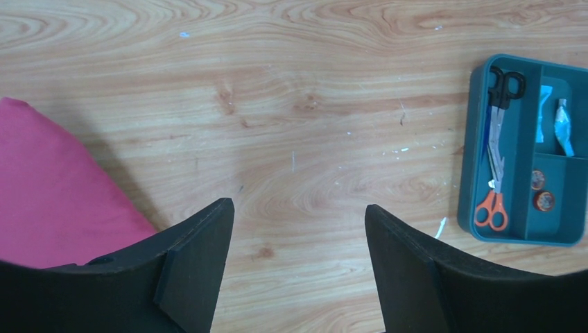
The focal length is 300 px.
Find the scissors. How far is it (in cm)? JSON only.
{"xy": [500, 94], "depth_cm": 36.4}
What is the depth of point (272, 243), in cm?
32.8
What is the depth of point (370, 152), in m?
0.344
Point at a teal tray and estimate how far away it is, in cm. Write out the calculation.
Pixel: (552, 228)
Edge pixels: (519, 243), (536, 60)
Size in the image = sqrt((536 - 519)^2 + (243 - 60)^2) = 184 px
Real size: about 21.6 cm
Distance = focal length * real size / size in the image = 300 * 21.6 / 184 = 35.2 cm
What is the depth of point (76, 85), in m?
0.295
